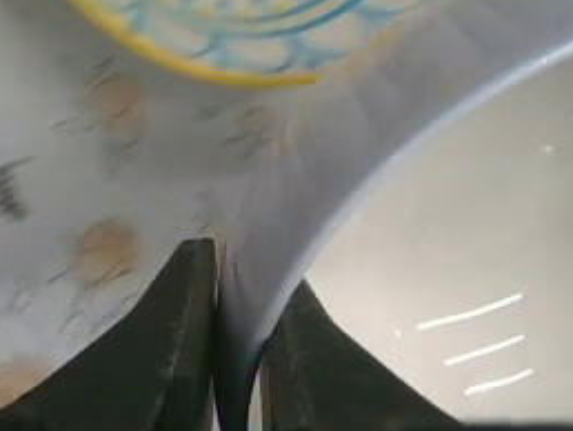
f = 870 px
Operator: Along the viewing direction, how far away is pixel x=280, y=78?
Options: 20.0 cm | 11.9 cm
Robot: 20.0 cm
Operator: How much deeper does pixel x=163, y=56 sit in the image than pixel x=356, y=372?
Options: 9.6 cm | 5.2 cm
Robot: 9.6 cm
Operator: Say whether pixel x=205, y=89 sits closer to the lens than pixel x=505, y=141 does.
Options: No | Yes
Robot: No
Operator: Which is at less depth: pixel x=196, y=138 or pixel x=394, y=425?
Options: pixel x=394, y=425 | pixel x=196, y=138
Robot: pixel x=394, y=425
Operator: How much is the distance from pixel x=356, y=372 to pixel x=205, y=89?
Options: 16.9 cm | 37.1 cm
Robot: 16.9 cm
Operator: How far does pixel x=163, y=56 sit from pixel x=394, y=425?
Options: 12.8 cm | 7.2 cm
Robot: 12.8 cm
